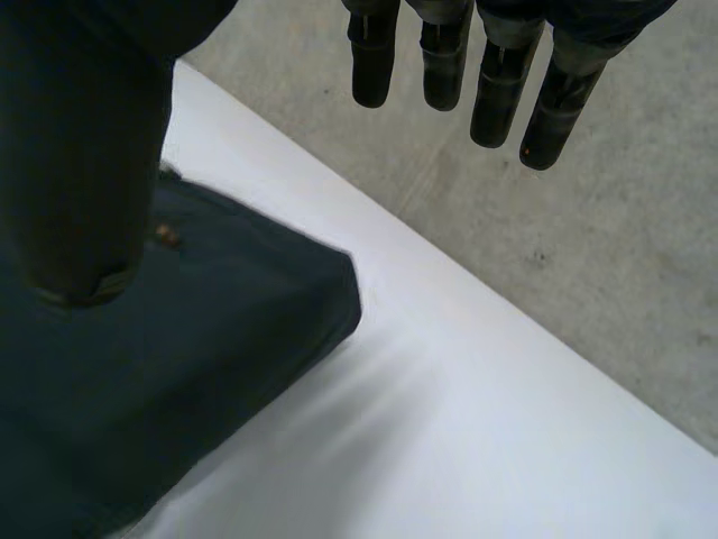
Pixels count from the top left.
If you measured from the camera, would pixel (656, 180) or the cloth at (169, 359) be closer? The cloth at (169, 359).
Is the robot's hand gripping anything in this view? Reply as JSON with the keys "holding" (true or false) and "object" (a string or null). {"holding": false, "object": null}
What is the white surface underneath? A dark piece of fabric
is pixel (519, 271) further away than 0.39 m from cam Yes.
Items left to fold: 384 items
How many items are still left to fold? There are 384 items left to fold.
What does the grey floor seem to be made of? The floor looks like it is made of concrete.
